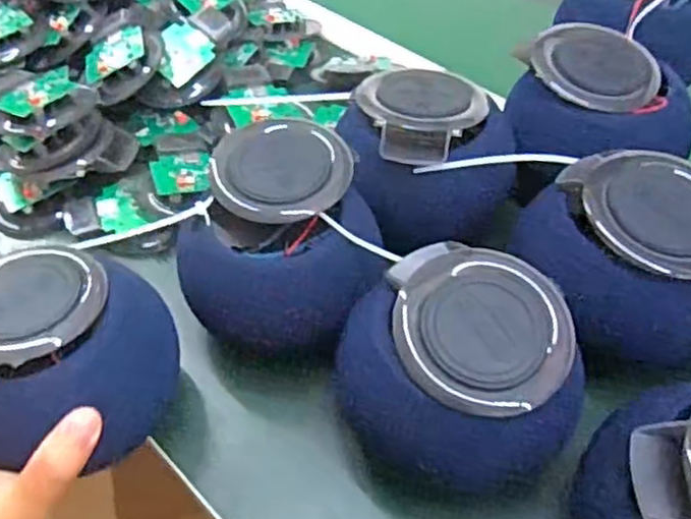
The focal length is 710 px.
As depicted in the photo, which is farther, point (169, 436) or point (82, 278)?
point (169, 436)

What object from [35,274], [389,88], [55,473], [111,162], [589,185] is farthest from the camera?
[111,162]

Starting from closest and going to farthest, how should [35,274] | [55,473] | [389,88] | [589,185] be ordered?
[55,473], [35,274], [589,185], [389,88]

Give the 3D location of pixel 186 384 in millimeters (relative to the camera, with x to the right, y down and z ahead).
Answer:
(-107, 84, 472)

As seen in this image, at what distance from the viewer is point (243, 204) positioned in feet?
1.44

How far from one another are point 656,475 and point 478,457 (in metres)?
0.11

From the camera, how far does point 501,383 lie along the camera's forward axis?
0.37 m

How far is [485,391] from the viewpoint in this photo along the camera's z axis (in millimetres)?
367

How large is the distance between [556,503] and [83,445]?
26.1cm

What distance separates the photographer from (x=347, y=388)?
429 mm

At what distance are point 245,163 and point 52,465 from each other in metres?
0.21

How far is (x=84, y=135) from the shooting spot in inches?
22.45

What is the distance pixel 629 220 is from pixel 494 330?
120mm

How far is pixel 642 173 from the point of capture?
1.404 ft

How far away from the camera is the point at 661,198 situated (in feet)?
1.40

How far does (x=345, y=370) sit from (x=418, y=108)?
18.9 centimetres

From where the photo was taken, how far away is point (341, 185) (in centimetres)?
44.7

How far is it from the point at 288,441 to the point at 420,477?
85 millimetres

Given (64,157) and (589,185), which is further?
(64,157)

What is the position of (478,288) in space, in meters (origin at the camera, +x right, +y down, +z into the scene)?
(0.069, 0.015, 0.379)

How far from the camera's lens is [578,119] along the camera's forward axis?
0.53 meters

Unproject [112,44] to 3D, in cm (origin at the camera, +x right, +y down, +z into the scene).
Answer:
(-21.1, -19.5, 62.2)

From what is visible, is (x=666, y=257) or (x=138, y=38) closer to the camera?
(x=666, y=257)
